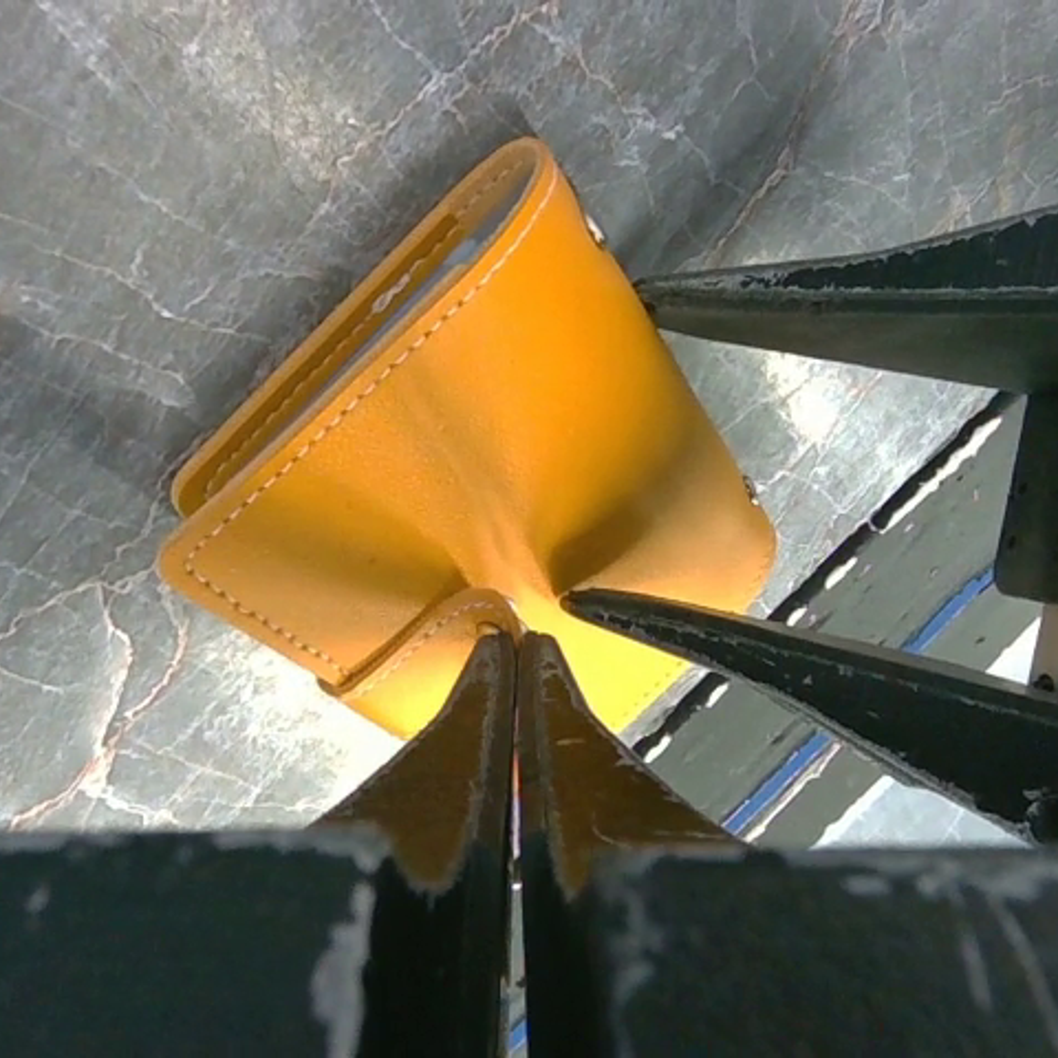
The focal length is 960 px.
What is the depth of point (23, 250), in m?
0.111
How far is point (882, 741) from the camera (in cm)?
12.7
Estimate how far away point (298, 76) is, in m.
0.118
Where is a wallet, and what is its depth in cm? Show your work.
Location: (470, 463)
Endpoints: (321, 681), (660, 337)
Span in pixels = √((660 - 321)² + (681 - 337)²) = 483 px
Real span ≈ 7.6 cm
Distance from the camera = focal length × real span / span in pixels = 960 × 7.6 / 483 = 15.1 cm
